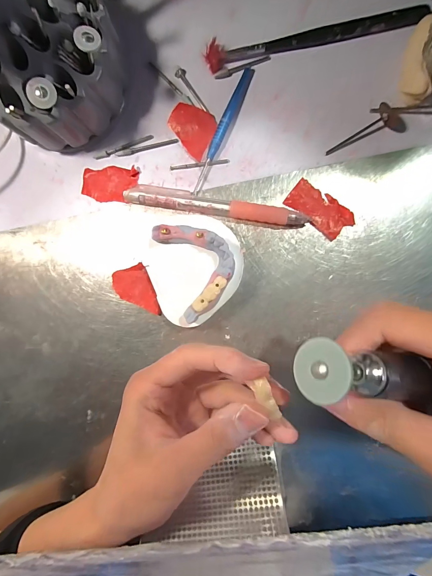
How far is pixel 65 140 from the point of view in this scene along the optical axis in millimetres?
208

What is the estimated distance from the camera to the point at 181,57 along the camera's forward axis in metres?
0.22

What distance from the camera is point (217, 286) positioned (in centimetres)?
19.1

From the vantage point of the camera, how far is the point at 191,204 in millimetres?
209

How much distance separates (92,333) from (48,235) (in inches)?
3.42

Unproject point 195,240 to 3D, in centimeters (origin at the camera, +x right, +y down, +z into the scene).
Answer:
(-1.4, -3.2, 19.6)

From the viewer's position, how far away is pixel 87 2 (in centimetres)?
17.4

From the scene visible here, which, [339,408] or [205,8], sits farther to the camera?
[205,8]

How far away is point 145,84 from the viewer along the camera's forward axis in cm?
21.9

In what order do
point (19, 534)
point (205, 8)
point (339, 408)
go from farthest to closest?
point (205, 8)
point (19, 534)
point (339, 408)

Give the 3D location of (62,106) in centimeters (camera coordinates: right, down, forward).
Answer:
(-9.4, -11.1, 17.8)

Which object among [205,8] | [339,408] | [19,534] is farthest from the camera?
[205,8]

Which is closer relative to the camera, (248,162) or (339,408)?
(339,408)

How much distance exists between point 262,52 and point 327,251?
0.15 meters

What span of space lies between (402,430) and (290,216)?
0.457ft

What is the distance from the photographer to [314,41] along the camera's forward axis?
20.4cm

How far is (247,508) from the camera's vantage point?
192 mm

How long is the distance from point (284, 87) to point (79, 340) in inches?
9.72

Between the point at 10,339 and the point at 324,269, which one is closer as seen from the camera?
the point at 324,269

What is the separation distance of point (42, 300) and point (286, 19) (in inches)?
10.89

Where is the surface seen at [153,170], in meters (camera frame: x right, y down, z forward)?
(-0.048, -0.090, 0.224)

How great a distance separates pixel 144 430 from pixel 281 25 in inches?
11.19

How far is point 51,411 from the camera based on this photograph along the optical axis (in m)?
0.23
